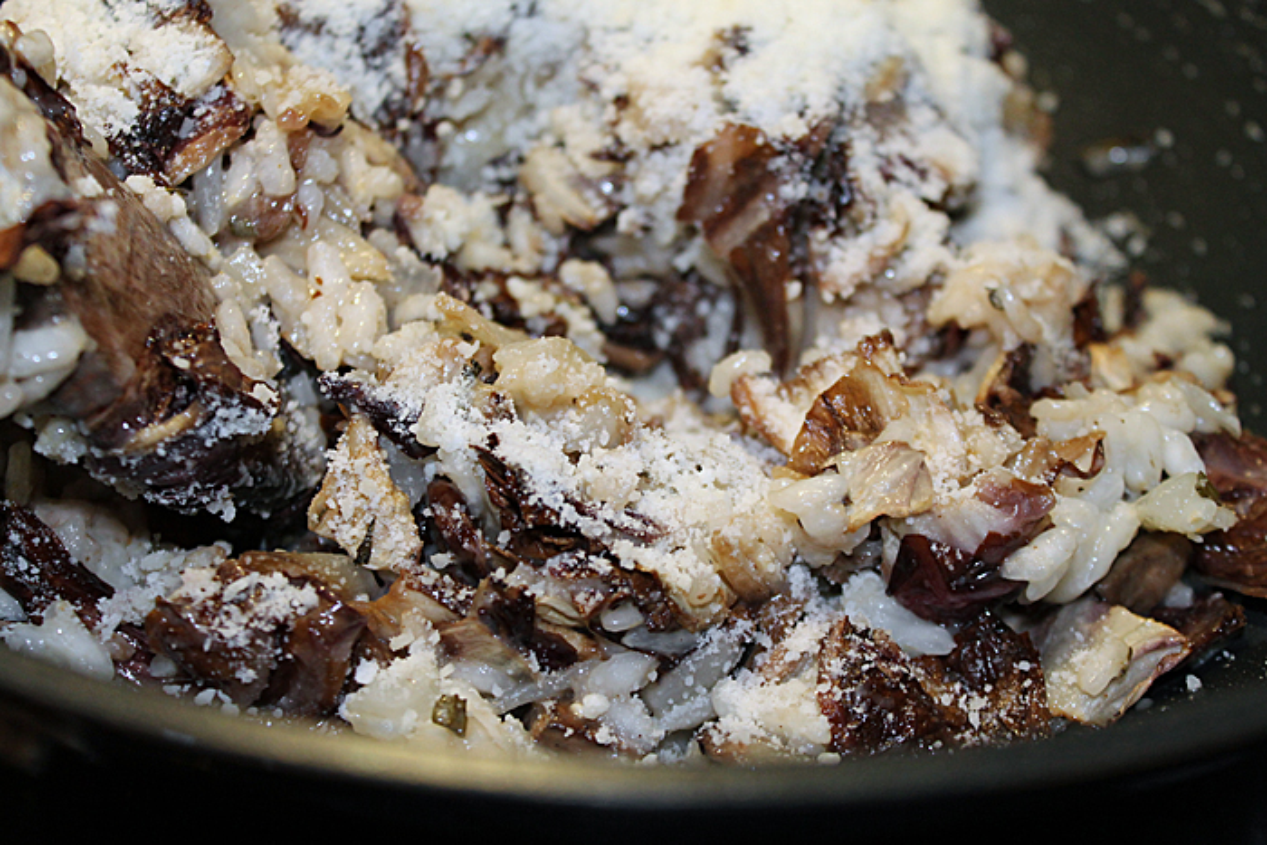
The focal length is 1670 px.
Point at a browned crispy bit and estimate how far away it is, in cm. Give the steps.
Location: (746, 223)
Edge pixels: (719, 131), (786, 366)
Apparent size = sqrt((786 - 719)^2 + (366 - 131)^2) = 244 px
Actual size ≈ 2.7 cm
Distance = focal length * actual size / apparent size = 1670 * 2.7 / 244 = 18.5 cm
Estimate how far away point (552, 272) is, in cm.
19.1
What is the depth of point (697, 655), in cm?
15.7
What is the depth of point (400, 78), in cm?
18.6
